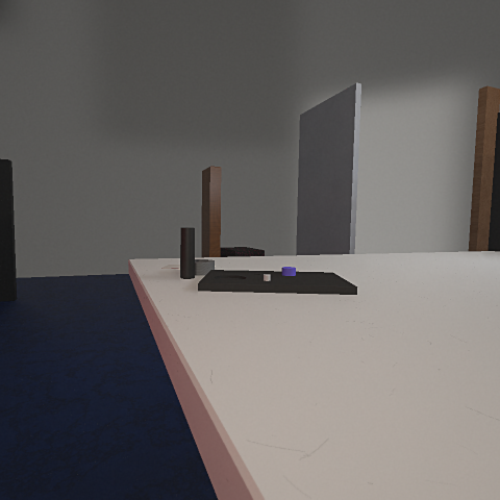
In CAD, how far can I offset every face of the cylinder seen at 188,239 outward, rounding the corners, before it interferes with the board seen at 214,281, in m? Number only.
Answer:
0.02
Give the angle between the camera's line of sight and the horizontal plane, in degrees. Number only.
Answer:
4
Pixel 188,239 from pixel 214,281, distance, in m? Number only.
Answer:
0.09
